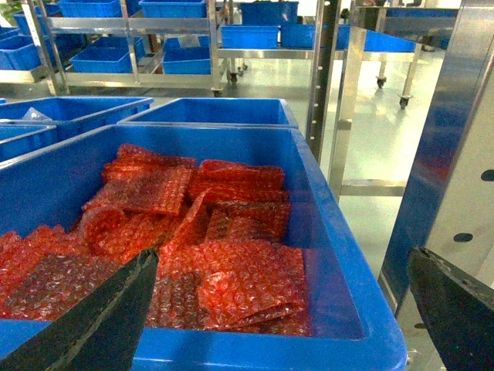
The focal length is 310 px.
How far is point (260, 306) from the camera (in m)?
0.23
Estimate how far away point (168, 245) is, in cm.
32.0
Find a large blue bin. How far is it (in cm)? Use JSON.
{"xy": [211, 111], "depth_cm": 98.9}
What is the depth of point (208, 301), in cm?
24.5
